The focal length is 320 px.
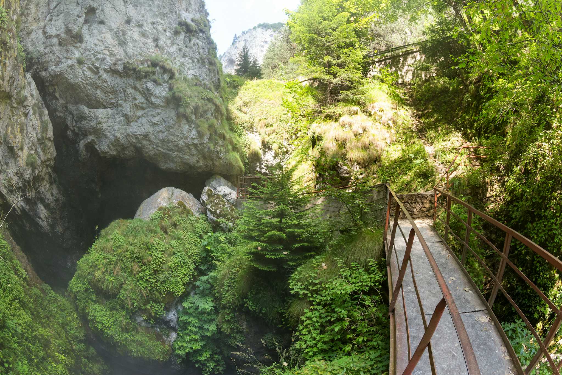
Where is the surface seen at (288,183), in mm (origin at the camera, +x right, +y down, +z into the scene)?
(141, -85, 6262)

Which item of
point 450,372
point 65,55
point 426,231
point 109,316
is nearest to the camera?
point 450,372

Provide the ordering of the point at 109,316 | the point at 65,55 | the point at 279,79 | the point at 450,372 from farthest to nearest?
the point at 279,79
the point at 65,55
the point at 109,316
the point at 450,372

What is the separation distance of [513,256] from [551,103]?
2.67 meters

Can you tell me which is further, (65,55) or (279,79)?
(279,79)

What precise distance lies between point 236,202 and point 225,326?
464cm

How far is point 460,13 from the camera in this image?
8.84m

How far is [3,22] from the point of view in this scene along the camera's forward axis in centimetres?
859

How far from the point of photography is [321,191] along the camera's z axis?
7.39 m

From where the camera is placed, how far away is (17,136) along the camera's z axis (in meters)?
8.80

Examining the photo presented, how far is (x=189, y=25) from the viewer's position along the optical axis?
1283cm

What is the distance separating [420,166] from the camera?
8453 mm

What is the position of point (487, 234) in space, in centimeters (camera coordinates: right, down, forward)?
(407, 92, 634)

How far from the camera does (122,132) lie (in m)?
10.6

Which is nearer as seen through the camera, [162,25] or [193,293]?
[193,293]

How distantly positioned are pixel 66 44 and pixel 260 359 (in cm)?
1091

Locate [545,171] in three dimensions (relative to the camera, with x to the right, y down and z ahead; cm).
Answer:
(438, -27, 534)

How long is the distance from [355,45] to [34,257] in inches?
494

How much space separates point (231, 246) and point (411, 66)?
29.2ft

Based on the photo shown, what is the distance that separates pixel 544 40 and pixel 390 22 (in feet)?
38.0

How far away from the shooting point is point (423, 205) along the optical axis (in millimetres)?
6770

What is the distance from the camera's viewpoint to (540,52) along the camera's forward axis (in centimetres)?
475

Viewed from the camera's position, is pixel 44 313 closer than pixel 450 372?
No
